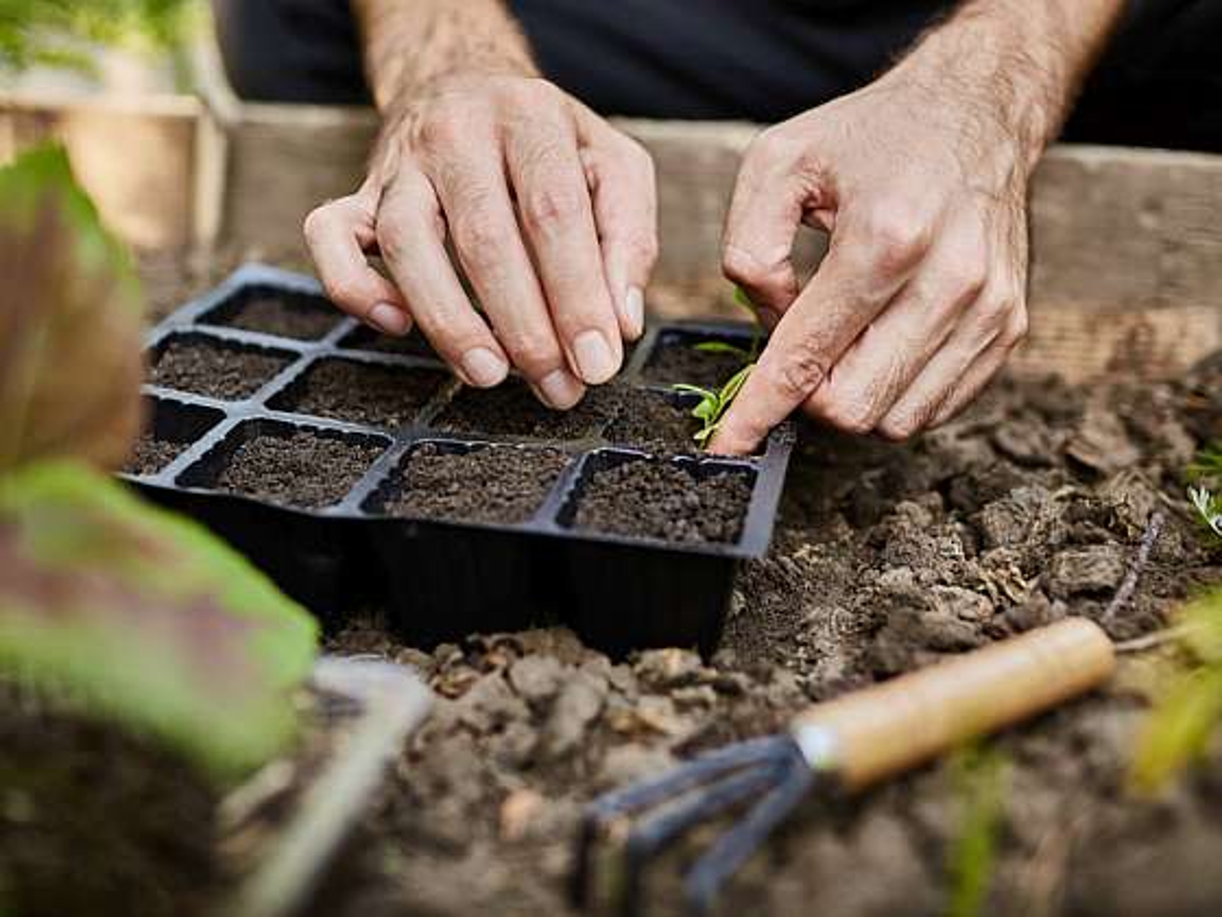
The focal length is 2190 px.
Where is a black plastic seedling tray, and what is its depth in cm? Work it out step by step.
Location: (380, 450)
Endpoints: (145, 391), (760, 555)
Size in pixels = √((760 - 145)² + (555 - 391)²) = 636 px
Physical size ≈ 20.4 cm
Depth = focal length × physical size / size in pixels = 2190 × 20.4 / 636 = 70.2 cm
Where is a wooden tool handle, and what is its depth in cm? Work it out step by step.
Location: (954, 701)
Endpoints: (808, 754), (1111, 645)
Size in pixels = √((1111 - 808)² + (754 - 645)²) = 322 px
Physical size ≈ 8.7 cm
Depth = focal length × physical size / size in pixels = 2190 × 8.7 / 322 = 59.2 cm
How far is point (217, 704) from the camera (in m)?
0.521
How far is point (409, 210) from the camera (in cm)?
72.8
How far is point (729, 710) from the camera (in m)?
0.645
